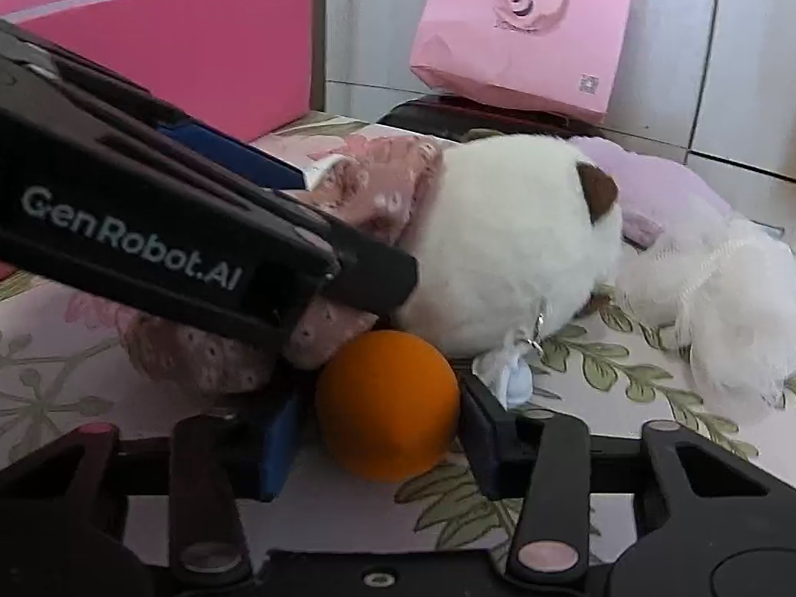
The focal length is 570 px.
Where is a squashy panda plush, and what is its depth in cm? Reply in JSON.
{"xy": [520, 222], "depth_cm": 16.3}
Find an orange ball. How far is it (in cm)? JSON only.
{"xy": [388, 392], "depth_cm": 12.2}
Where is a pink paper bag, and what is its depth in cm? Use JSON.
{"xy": [523, 21], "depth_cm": 78.1}
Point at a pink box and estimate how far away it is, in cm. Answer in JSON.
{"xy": [216, 43], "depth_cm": 30.3}
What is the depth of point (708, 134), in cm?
84.6
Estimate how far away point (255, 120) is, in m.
0.36
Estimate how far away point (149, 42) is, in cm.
25.9
